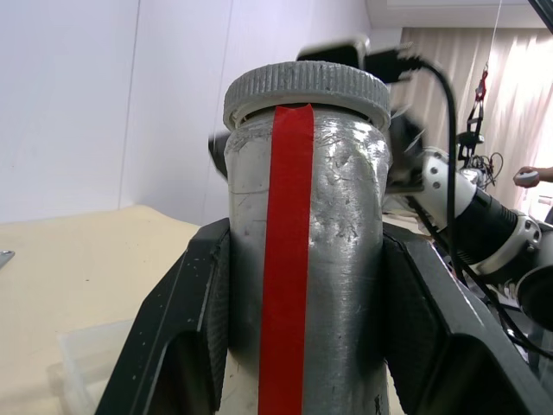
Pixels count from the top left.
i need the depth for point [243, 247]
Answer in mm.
80

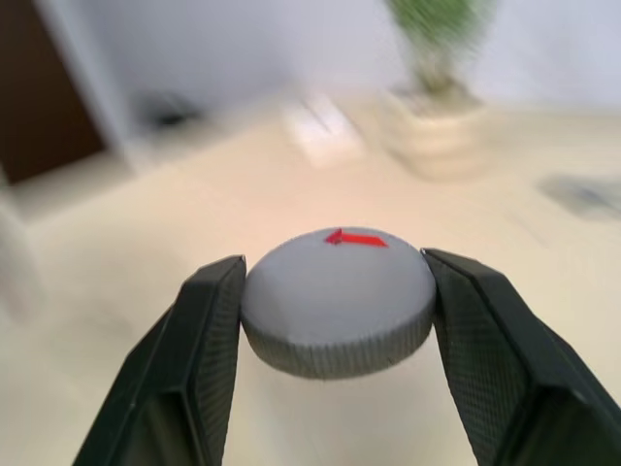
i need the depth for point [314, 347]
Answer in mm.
75

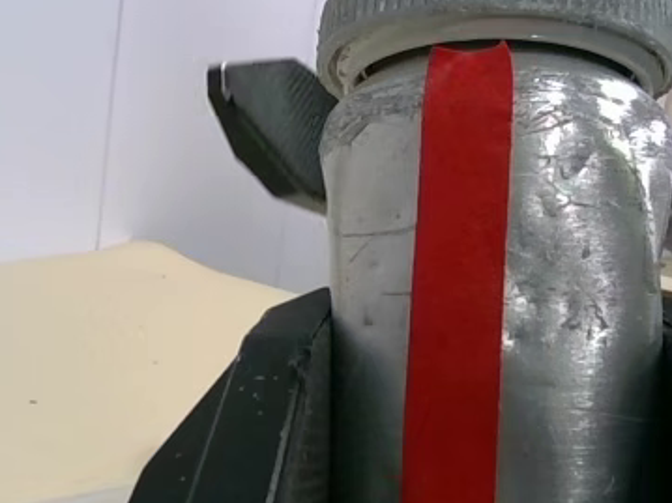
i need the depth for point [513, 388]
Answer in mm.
70

